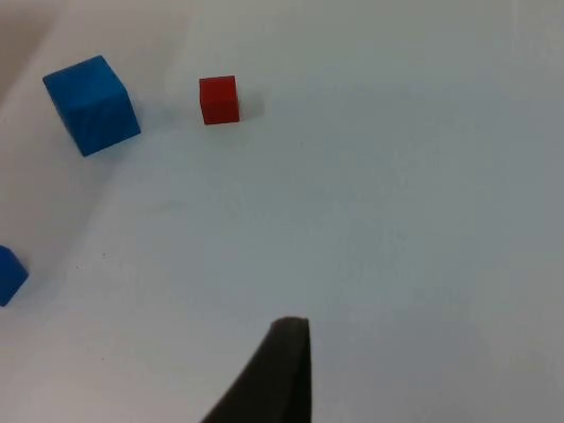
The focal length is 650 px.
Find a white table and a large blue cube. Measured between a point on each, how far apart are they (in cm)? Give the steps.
White table: pixel (446, 179), depth ≈ 51.5 cm
Large blue cube: pixel (91, 104), depth ≈ 49.3 cm
Offset in the image plane ≈ 27.8 cm
Depth offset = 51.5 − 49.3 = 2.2 cm
Distance = √(offset in the image plane² + depth offset²) = √(27.8² + 2.2²) = 27.9 cm
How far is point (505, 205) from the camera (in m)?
0.498
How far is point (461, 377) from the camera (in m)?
0.409
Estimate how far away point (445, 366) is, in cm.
41.4
